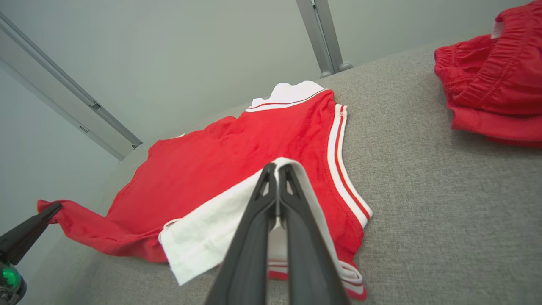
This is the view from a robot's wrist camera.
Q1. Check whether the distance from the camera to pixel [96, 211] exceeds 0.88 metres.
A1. No

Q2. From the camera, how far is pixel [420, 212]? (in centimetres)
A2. 14.4 centimetres

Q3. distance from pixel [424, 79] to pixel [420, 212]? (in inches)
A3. 6.6 inches

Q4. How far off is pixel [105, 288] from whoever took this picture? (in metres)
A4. 0.236 metres

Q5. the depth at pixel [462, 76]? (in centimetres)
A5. 16.3 centimetres

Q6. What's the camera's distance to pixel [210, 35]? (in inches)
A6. 22.3 inches

